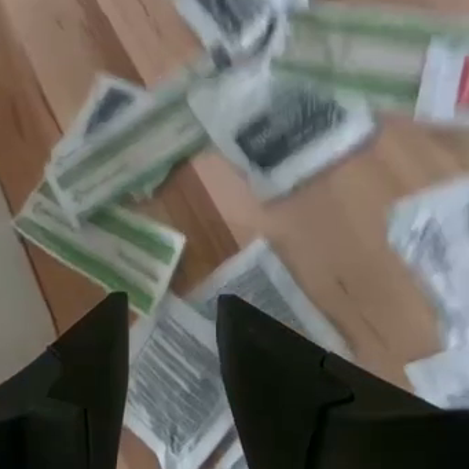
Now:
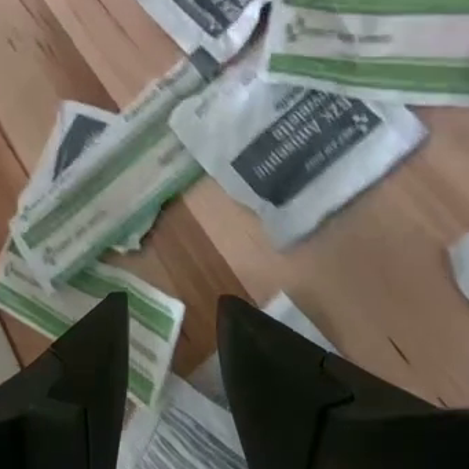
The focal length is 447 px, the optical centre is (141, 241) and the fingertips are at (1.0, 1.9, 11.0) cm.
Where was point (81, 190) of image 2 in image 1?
[109, 147]
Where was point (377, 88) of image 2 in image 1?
[346, 90]
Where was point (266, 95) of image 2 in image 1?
[265, 87]
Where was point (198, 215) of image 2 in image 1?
[201, 174]
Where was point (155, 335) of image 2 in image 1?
[158, 260]
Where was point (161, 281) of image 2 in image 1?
[166, 222]
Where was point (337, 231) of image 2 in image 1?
[306, 195]
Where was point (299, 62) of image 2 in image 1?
[293, 64]
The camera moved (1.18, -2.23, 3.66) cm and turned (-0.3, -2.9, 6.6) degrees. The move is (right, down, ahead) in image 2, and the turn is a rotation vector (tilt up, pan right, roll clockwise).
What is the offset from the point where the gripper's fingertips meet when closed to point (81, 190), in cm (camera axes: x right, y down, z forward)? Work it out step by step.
Same point in image 1: (109, 147)
Lens distortion: small
With the camera's turn undone = (109, 147) rotated by (0.3, 2.9, -6.6) degrees = (121, 148)
Shift in y = 148 − 190 = -42 px
Pixels from centre = 148 − 241 = -93 px
Depth = (focal length × move down − pixels from centre × move ahead) ÷ shift = (447 × (-2.23) − (-93) × 3.66) ÷ (-42) = (-996.81 − (-340.38)) ÷ (-42) = -656.43 ÷ (-42) = 15.6 cm
Right of the camera = (x − centre x) × depth ÷ focal length = (81 − 141) × 15.6 ÷ 447 = -2.1 cm
Down from the camera = (y − centre y) × depth ÷ focal length = (190 − 241) × 15.6 ÷ 447 = -1.8 cm
Offset = (right, down, depth) − fingertips = (-2.1, -1.8, 15.6) − (1.0, 1.9, 11.0) = (-3.1, -3.7, 4.6) cm
Between the fingers? no
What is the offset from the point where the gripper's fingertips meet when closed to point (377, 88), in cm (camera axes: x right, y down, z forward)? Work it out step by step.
Same point in image 1: (346, 90)
Lens distortion: small
With the camera's turn undone = (346, 90) rotated by (0.3, 2.9, -6.6) degrees = (355, 59)
Shift in y = 59 − 88 = -29 px
Pixels from centre = 59 − 241 = -182 px
Depth = (focal length × move down − pixels from centre × move ahead) ÷ shift = (447 × (-2.23) − (-182) × 3.66) ÷ (-29) = (-996.81 − (-666.12)) ÷ (-29) = -330.69 ÷ (-29) = 11.4 cm
Right of the camera = (x − centre x) × depth ÷ focal length = (377 − 141) × 11.4 ÷ 447 = 6.0 cm
Down from the camera = (y − centre y) × depth ÷ focal length = (88 − 241) × 11.4 ÷ 447 = -3.9 cm
Offset = (right, down, depth) − fingertips = (6.0, -3.9, 11.4) − (1.0, 1.9, 11.0) = (5.0, -5.8, 0.4) cm
Between the fingers? no
